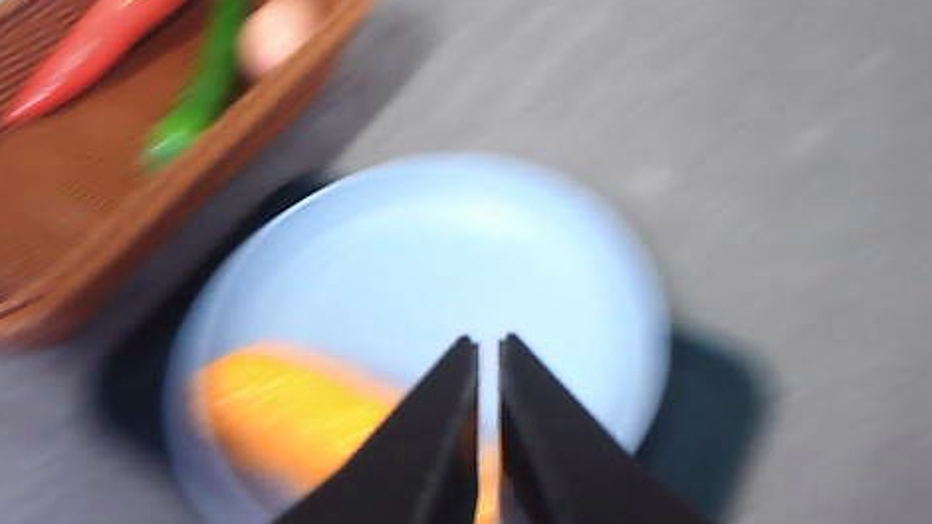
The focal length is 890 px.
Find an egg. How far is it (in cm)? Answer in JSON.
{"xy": [284, 20], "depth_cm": 51.7}
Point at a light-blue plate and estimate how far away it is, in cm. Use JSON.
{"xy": [417, 253], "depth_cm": 44.2}
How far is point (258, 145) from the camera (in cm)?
48.5
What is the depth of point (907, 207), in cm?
46.0
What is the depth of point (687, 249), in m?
0.448
